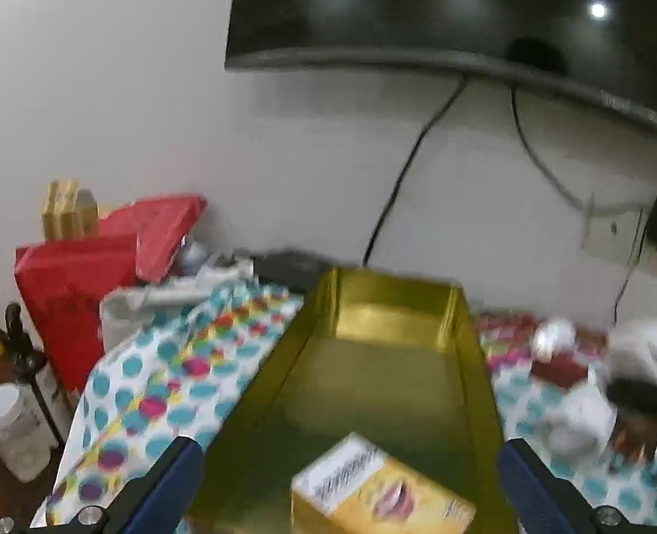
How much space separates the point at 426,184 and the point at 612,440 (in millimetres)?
384

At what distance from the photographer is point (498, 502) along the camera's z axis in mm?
136

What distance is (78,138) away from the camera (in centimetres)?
65.2

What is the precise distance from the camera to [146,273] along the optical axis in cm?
46.1

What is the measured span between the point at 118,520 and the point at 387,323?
359mm

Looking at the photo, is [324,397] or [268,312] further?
[268,312]

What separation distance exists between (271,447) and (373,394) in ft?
0.337

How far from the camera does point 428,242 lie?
0.493 meters

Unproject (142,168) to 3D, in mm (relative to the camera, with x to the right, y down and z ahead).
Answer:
(-357, -204, 610)

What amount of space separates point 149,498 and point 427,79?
20.04 inches

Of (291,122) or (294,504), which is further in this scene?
(291,122)

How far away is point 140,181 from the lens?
0.621 metres

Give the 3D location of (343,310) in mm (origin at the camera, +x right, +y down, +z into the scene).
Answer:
(17, 51, 417)

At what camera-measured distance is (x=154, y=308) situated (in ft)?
1.226

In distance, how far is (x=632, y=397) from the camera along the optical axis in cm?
11.3

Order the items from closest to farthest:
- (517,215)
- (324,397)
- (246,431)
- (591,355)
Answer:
(246,431)
(324,397)
(591,355)
(517,215)

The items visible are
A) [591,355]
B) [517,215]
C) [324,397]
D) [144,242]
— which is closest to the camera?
[324,397]

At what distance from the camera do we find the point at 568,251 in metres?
0.423

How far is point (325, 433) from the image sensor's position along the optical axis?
234mm

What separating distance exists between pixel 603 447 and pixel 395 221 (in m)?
0.390

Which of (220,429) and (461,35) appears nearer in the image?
(220,429)

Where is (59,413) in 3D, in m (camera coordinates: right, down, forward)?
(-0.345, 0.162, 0.326)

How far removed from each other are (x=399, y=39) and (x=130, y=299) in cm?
40.4
